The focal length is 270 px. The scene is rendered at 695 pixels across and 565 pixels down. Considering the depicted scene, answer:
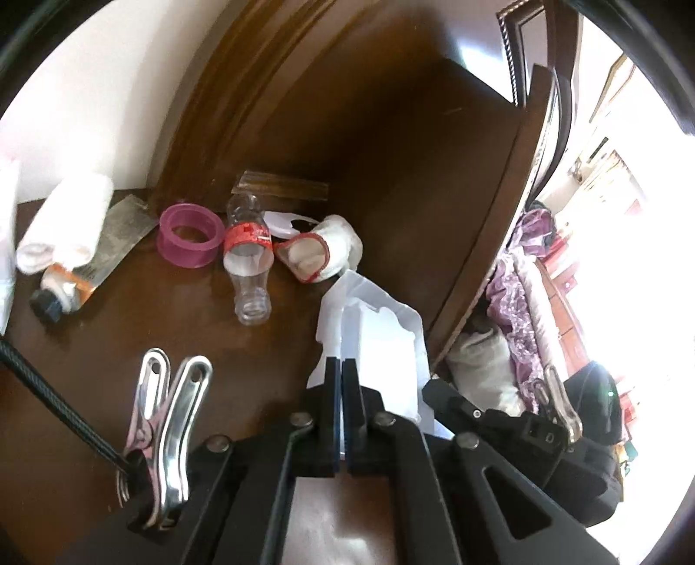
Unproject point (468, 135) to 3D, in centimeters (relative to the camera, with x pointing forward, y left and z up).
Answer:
(16.0, -10.2, 12.4)

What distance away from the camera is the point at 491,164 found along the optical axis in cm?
15.5

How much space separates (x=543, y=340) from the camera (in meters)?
0.292

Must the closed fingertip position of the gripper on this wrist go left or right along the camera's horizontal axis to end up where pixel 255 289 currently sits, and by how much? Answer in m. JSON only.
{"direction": "left", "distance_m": 0.040}

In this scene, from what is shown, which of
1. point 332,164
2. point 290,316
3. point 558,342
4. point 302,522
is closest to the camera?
point 302,522

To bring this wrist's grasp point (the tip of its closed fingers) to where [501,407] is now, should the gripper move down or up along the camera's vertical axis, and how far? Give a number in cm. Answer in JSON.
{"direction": "down", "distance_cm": 11.8}

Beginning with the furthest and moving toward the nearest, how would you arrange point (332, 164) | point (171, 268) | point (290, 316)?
point (332, 164), point (290, 316), point (171, 268)

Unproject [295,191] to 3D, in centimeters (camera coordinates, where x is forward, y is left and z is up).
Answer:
(20.3, 3.3, 8.5)

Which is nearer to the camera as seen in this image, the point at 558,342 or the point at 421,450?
the point at 421,450

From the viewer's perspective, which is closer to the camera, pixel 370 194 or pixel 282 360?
pixel 282 360

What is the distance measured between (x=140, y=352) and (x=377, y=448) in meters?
0.100

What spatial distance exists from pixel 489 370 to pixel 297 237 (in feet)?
0.970

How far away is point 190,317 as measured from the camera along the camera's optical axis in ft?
0.376

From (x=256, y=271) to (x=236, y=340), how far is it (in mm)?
36

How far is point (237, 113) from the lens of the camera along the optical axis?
0.112 m

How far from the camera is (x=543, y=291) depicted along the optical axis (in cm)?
30.0

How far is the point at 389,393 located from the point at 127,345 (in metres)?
0.130

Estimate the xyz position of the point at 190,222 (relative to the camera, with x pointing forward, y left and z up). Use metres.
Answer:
(0.138, 0.087, 0.044)

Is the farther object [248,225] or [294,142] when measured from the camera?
[294,142]

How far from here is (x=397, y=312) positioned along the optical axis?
0.184 m

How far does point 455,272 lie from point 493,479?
16.5 centimetres

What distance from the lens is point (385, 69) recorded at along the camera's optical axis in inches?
5.44

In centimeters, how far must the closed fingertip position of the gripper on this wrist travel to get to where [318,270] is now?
6.4

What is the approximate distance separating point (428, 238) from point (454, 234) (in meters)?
0.022

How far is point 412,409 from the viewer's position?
0.137 meters

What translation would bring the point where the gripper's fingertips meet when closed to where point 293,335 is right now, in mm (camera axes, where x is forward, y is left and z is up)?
(19, 24, 12)

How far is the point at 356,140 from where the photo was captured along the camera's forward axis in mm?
201
